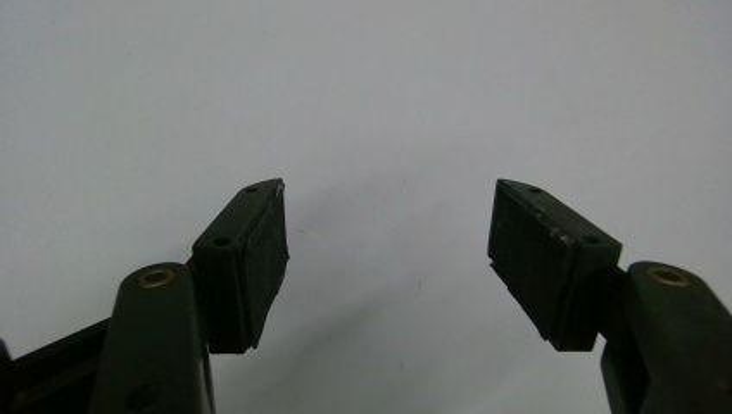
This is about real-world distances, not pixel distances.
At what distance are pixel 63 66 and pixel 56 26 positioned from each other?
0.03 metres

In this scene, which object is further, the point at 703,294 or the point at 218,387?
the point at 218,387

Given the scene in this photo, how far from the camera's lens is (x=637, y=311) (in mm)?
64

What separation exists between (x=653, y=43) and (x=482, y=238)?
0.642 ft

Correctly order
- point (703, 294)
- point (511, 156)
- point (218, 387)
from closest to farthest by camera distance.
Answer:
point (703, 294), point (218, 387), point (511, 156)

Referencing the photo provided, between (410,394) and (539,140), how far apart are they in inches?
5.41

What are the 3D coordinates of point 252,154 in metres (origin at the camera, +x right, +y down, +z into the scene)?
(-0.049, -0.023, 0.164)

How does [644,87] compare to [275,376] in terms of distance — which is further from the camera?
[644,87]

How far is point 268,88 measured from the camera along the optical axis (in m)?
0.18

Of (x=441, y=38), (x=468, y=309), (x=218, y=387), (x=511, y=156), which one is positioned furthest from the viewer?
(x=441, y=38)

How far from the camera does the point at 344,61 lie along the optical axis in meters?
0.20

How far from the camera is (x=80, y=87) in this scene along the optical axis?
0.17 m

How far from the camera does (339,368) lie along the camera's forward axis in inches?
5.15

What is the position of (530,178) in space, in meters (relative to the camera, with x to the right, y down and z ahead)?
(0.080, -0.013, 0.179)

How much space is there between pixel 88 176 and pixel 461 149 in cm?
16.2

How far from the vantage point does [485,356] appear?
5.48 inches

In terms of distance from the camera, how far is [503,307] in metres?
0.15

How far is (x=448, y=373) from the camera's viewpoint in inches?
5.31

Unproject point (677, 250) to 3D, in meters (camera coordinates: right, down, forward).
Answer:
(0.145, 0.021, 0.172)

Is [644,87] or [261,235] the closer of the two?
[261,235]

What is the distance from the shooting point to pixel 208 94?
0.18 m

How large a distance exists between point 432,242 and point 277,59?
122mm

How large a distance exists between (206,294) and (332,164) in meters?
0.10
